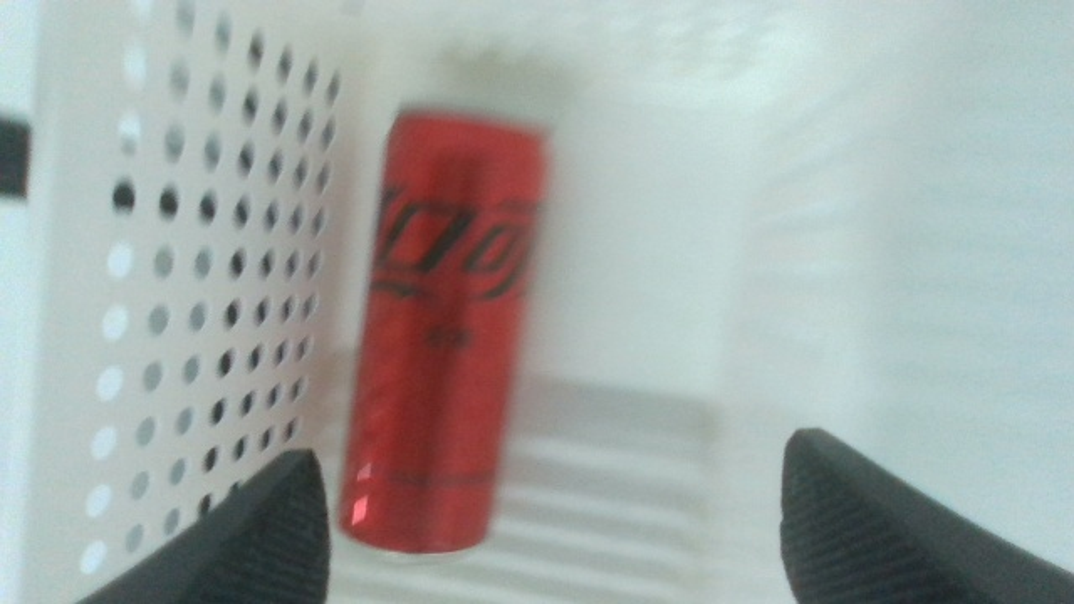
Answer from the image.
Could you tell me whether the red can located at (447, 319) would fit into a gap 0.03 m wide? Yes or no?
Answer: No
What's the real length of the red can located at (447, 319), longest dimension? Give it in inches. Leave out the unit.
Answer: 5.4
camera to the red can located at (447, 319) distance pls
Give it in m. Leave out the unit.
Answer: 0.236
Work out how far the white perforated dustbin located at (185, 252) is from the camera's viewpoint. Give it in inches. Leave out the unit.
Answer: 8.3
